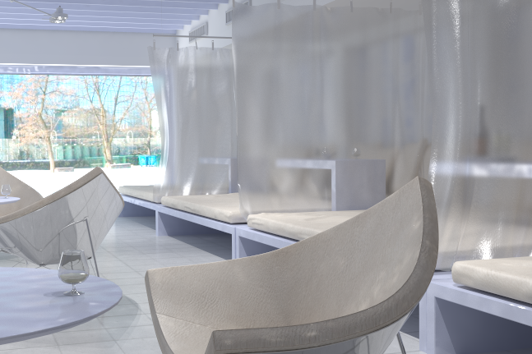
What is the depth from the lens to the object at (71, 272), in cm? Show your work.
Opposite edges: (73, 249), (73, 295)
Real size across the line of sight ≈ 9.9 cm
Size in the image = 295 - 249 = 46 px
Focal length ≈ 730 px
Distance = focal length * real size / size in the image = 730 * 9.9 / 46 = 157.1 cm
